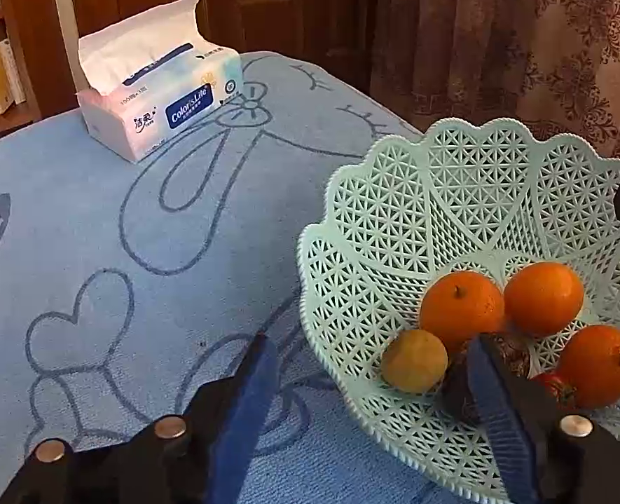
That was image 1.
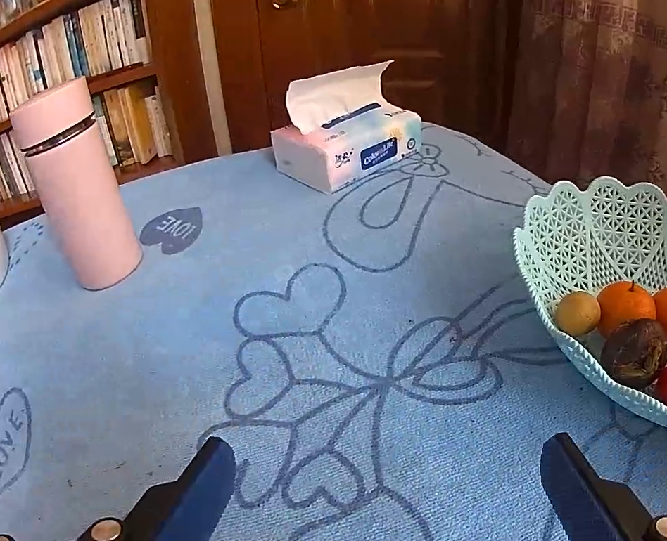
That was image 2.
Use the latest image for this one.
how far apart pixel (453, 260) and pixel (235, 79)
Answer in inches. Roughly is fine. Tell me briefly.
Roughly 40 in in a straight line.
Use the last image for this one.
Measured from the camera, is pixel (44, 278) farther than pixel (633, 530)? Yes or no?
yes
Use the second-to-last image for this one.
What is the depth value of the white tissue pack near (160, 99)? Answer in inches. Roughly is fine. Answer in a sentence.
The white tissue pack near (160, 99) sits about 12 in away.
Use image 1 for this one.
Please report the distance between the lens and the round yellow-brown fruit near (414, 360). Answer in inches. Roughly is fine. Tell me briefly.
Roughly 6 in.
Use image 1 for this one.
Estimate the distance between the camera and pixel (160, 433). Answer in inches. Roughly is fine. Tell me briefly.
3 in.
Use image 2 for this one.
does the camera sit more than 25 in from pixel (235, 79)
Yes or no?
yes
